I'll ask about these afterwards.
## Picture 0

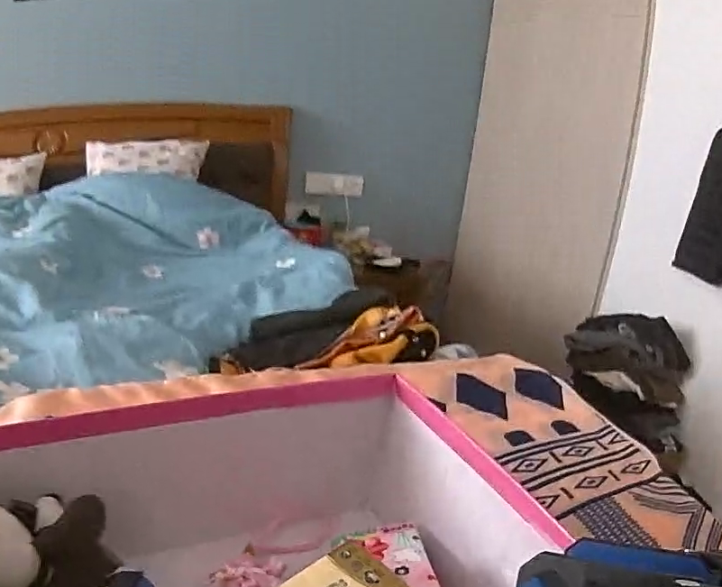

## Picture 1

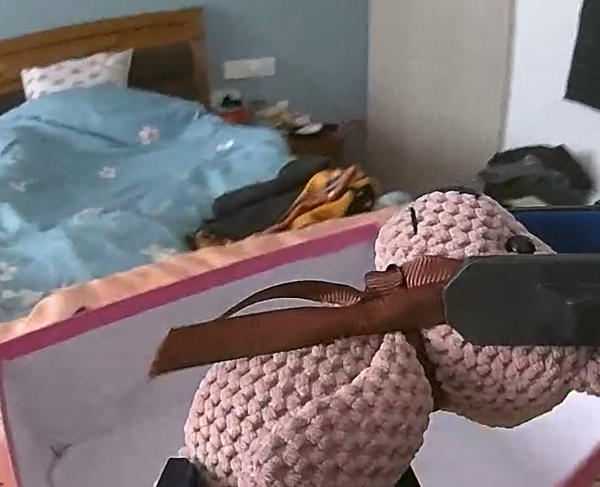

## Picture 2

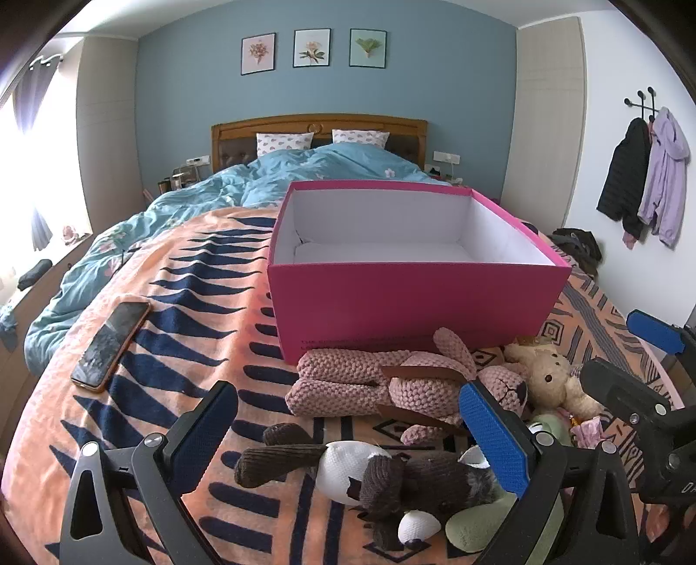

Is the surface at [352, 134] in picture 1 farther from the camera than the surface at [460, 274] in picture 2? Yep.
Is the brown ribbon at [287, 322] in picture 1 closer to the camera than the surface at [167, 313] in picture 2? Yep.
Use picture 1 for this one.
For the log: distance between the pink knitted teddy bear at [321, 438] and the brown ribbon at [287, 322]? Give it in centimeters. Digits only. 2
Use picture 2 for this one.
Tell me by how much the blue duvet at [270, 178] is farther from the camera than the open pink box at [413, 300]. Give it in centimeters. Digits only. 96
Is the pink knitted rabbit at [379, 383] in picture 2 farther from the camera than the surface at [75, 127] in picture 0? Nope.
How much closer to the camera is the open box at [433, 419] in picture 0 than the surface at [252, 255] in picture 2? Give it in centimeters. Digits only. 10
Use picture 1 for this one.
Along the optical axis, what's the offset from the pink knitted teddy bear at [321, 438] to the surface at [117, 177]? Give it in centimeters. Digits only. 127
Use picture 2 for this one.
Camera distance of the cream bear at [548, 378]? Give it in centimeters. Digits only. 18
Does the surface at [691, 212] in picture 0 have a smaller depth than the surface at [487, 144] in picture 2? Yep.
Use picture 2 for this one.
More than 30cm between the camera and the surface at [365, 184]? Yep.
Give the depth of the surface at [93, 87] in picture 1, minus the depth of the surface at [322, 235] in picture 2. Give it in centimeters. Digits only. 124
